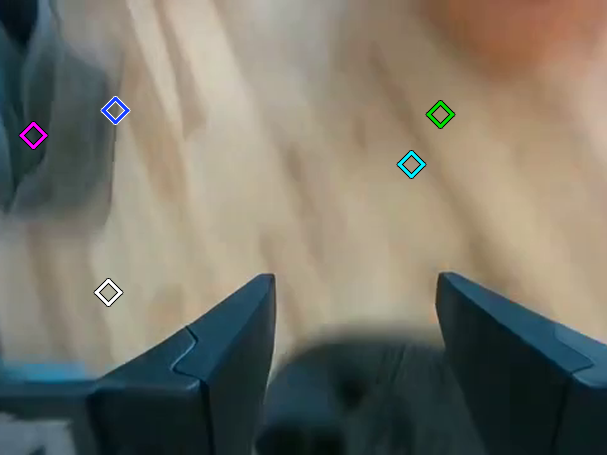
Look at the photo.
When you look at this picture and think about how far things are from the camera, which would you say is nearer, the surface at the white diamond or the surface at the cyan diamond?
The surface at the cyan diamond
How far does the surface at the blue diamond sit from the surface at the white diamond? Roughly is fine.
20 cm
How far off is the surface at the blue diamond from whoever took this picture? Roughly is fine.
47 cm
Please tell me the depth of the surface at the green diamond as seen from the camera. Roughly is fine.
35 cm
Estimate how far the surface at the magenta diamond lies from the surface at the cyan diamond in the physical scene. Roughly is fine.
33 cm
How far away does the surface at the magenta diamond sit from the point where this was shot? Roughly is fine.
36 cm
